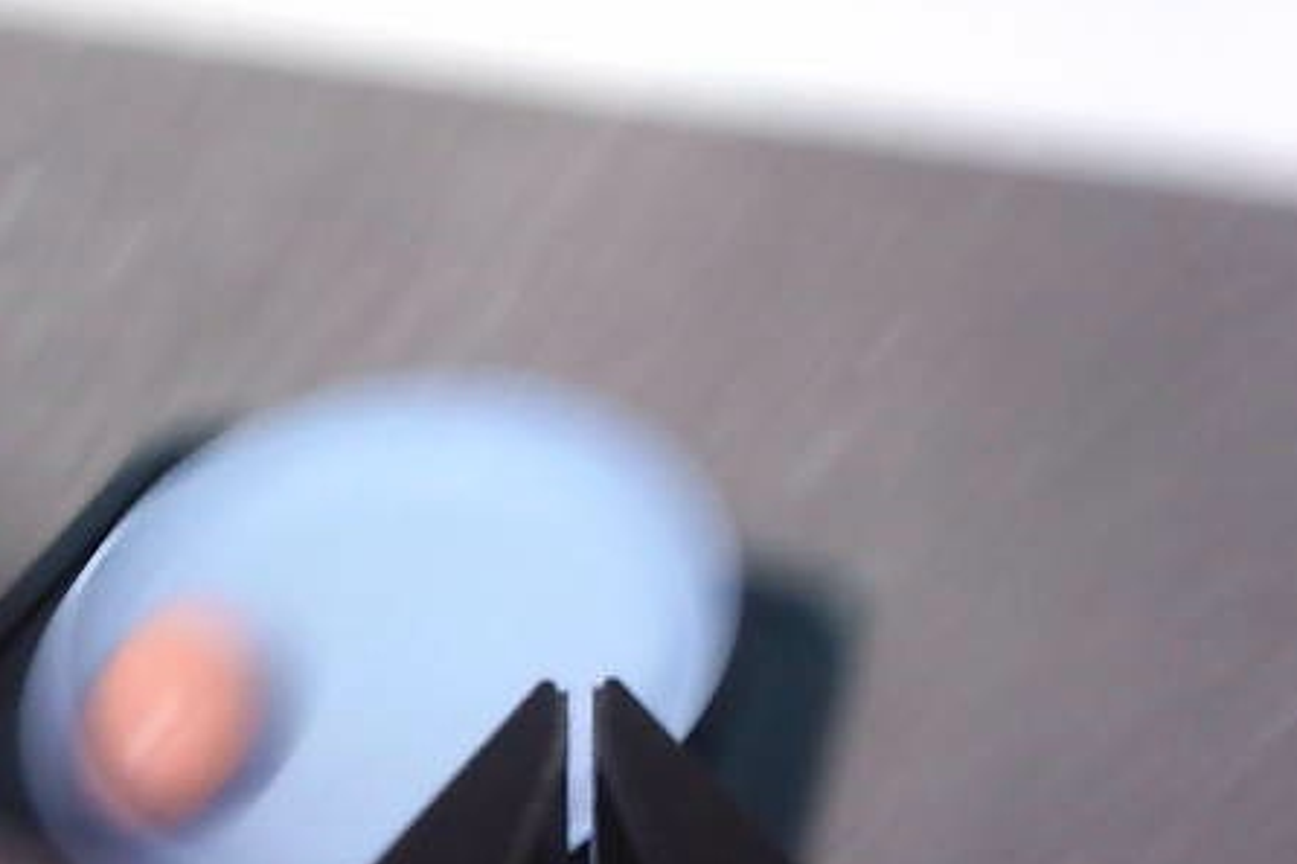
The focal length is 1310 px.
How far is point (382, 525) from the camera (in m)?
0.452
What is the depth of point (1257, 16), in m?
0.625
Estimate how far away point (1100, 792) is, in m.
0.385
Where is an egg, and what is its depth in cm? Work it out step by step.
Pixel: (173, 720)
Opposite edges: (110, 654), (231, 775)
Apparent span = √((231 - 110)² + (775 - 654)²) = 171 px
Real span ≈ 4.7 cm
Distance from the camera = focal length × real span / apparent span = 1310 × 4.7 / 171 = 36.0 cm
